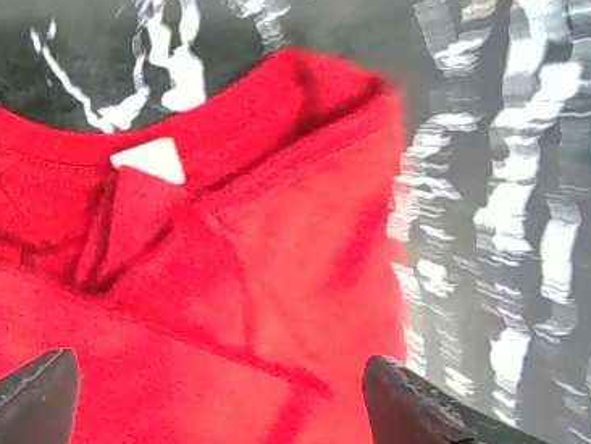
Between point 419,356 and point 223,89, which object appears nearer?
point 223,89

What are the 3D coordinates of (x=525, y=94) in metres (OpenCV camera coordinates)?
(0.123, -0.068, 0.362)

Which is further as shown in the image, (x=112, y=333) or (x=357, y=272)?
(x=357, y=272)

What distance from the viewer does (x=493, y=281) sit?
37.0 cm

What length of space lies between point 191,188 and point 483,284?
0.18 m

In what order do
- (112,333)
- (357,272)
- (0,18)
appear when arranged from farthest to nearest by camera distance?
1. (357,272)
2. (112,333)
3. (0,18)

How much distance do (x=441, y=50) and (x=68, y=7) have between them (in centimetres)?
18.3

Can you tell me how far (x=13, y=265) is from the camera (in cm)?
24.9

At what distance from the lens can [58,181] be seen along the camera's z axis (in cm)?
25.5

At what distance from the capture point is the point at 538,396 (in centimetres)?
39.9

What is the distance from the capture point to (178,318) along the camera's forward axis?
0.28 meters

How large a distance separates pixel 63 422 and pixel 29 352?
0.473 ft

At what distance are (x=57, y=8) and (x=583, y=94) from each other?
28.8 cm

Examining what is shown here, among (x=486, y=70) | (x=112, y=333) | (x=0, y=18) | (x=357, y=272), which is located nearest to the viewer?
(x=0, y=18)

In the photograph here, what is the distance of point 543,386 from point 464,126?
6.87 inches

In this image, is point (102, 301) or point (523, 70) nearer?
point (102, 301)

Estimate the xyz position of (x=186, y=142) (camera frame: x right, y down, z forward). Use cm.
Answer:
(-4.8, -3.4, 27.7)

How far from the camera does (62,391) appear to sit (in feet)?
0.41

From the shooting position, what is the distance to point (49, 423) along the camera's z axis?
0.373ft

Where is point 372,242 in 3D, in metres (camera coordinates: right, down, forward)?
(0.039, 0.011, 0.328)

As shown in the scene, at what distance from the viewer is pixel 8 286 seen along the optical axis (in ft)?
0.81

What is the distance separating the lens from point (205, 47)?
28.0 centimetres

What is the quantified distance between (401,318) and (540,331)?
0.339 feet
